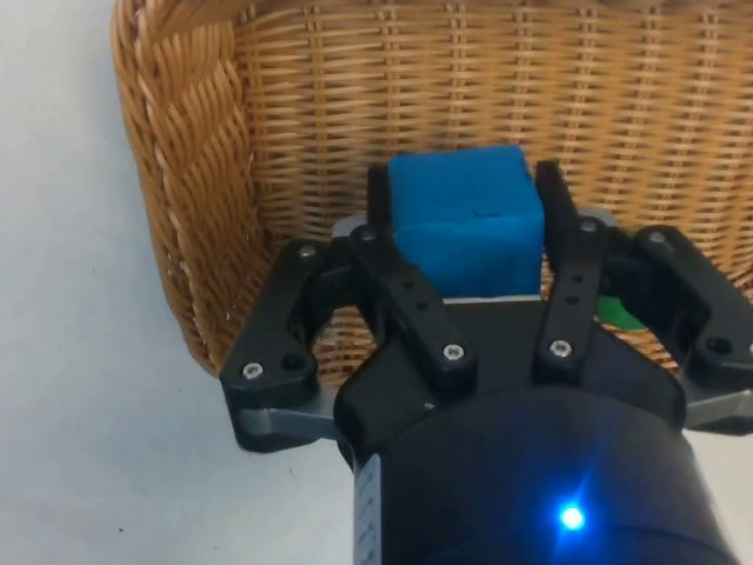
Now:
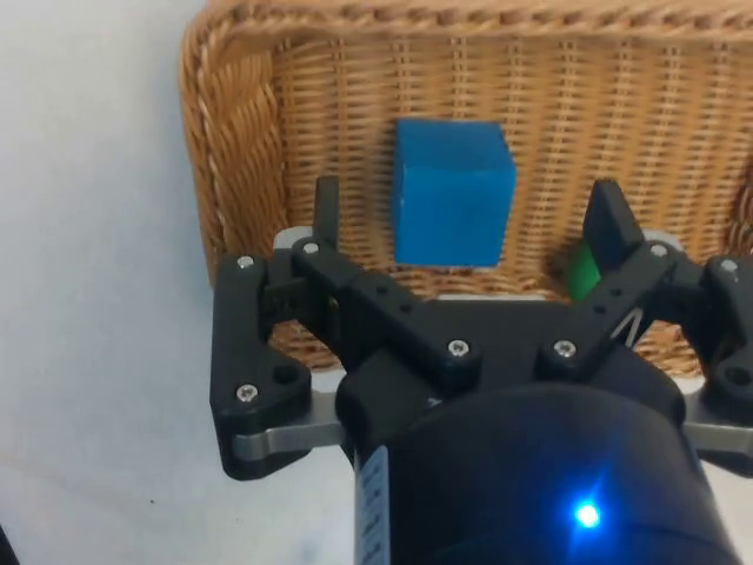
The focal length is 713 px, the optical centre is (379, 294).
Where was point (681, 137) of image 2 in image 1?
[717, 120]
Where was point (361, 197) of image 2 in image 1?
[345, 192]
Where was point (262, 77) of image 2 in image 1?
[222, 51]
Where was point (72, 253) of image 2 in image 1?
[14, 259]
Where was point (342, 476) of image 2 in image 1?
[330, 498]
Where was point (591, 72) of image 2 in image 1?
[613, 44]
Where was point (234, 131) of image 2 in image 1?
[187, 116]
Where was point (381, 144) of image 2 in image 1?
[367, 131]
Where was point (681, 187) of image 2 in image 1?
[715, 181]
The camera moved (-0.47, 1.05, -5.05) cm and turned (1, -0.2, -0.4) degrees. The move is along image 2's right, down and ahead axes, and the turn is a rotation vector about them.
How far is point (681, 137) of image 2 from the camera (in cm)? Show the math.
In image 1: (717, 120)
Lens distortion: small
Corrected for the turn = (717, 120) rotated by (-1, 0.2, 0.4) degrees = (720, 135)
Disparity in x = 720 - 681 = 39 px
Pixels from centre = 720 - 379 = 341 px
Depth = (focal length · move right - pixels from centre · move ahead) / disparity = (713 · (-0.47) - 341 · (-5.05)) / 39 = (-335.11 - (-1722.05)) / 39 = 1386.94 / 39 = 35.6 cm
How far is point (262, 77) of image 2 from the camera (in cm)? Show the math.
In image 1: (222, 51)
Lens distortion: small
Corrected for the turn = (222, 51) rotated by (-1, 0.2, 0.4) degrees = (227, 64)
Disparity in x = 227 - 262 = -35 px
Pixels from centre = 227 - 379 = -152 px
Depth = (focal length · move right - pixels from centre · move ahead) / disparity = (713 · (-0.47) - (-152) · (-5.05)) / (-35) = (-335.11 - 767.6) / (-35) = -1102.71 / (-35) = 31.5 cm
